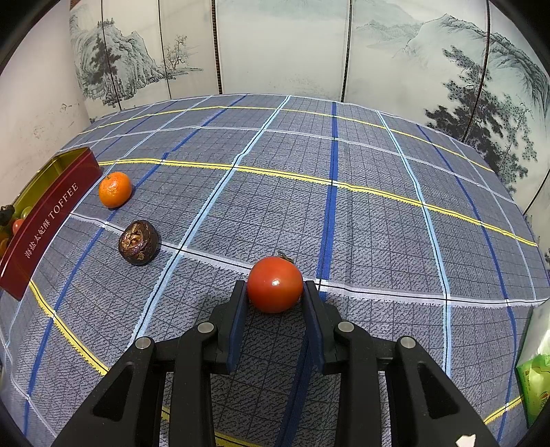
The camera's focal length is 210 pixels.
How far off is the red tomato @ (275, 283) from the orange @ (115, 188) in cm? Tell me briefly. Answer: The Euclidean distance from the orange @ (115, 188) to the red tomato @ (275, 283) measures 18.7 centimetres.
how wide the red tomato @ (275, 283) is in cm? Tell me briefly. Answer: The red tomato @ (275, 283) has a width of 2.9 centimetres.
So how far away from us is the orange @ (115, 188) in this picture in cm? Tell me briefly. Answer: The orange @ (115, 188) lies at roughly 16.7 centimetres from the camera.
